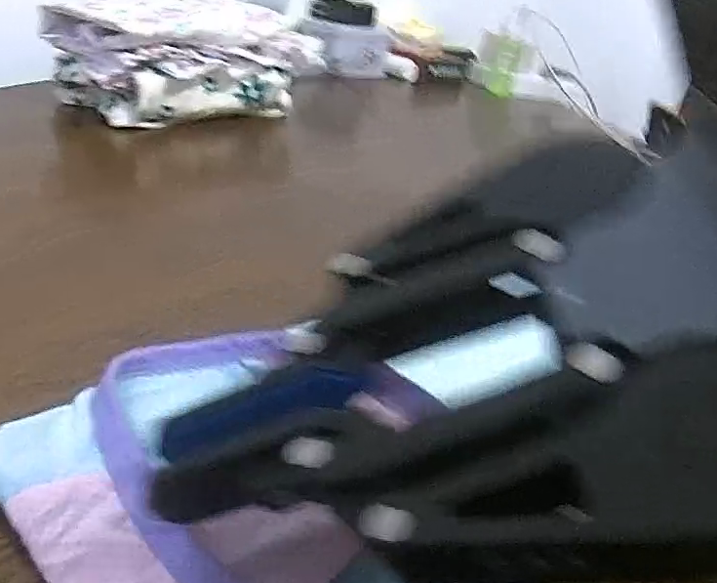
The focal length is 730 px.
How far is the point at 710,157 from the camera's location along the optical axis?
0.14 m

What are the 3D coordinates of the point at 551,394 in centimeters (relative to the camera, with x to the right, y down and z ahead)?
(3.4, 1.6, 12.5)

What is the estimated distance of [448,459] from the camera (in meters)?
0.13

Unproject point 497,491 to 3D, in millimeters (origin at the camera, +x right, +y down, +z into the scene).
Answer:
(24, 32, 117)

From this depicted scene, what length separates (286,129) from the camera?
0.61 meters

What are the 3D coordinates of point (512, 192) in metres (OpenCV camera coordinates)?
(0.038, -0.025, 0.173)

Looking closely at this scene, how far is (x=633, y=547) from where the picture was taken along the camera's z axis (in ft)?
0.33

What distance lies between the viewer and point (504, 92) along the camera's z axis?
1035mm

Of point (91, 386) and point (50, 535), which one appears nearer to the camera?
point (50, 535)

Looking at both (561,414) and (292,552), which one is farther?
(292,552)

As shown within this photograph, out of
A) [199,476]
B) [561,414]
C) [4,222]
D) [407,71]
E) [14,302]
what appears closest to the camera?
[561,414]

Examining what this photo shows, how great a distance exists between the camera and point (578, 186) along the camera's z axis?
164 mm

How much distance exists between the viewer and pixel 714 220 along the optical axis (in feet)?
0.44

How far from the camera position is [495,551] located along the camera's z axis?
0.365 ft

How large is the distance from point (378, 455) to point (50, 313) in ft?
0.69

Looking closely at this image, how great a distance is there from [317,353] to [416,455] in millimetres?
42

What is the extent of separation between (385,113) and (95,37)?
31.5cm

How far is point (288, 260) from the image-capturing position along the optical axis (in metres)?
0.38

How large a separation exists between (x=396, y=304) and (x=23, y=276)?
224 mm

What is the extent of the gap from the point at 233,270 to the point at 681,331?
0.859 feet

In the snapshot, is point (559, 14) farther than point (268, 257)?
Yes

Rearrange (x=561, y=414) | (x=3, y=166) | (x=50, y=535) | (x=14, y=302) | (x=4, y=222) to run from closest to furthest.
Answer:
(x=561, y=414) → (x=50, y=535) → (x=14, y=302) → (x=4, y=222) → (x=3, y=166)

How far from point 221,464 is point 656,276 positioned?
98mm
